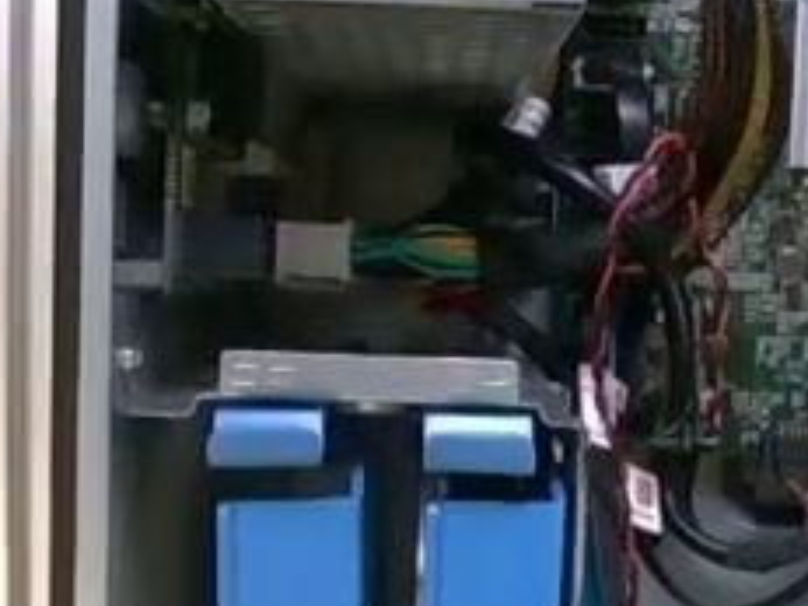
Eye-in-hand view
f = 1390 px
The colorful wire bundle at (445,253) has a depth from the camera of 0.280 meters.
